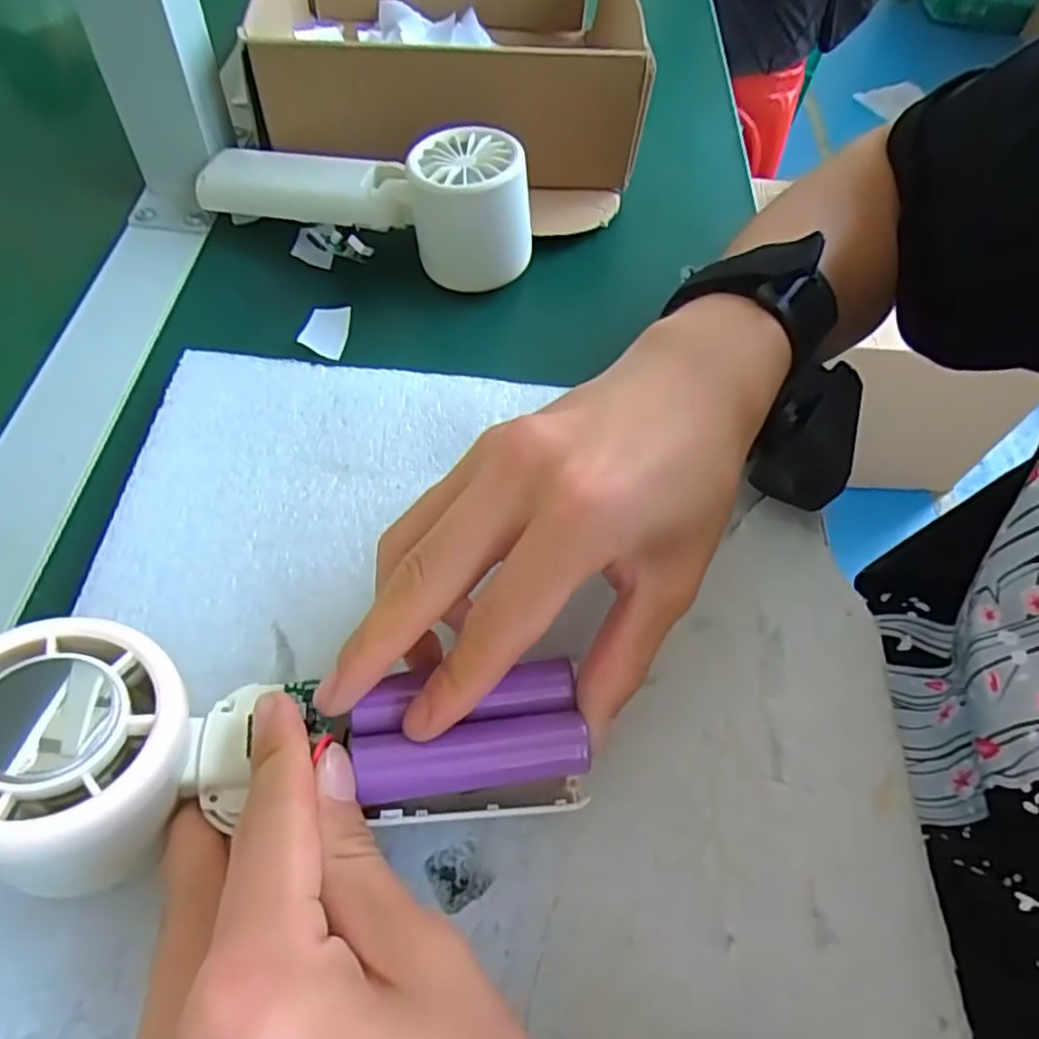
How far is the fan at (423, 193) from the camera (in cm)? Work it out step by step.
Opposite edges: (197, 203), (529, 203)
Physical span ≈ 16.3 cm
Apparent span = 529 - 197 = 332 px
Focal length ≈ 680 px
Depth = focal length * physical span / apparent span = 680 * 16.3 / 332 = 33.4 cm
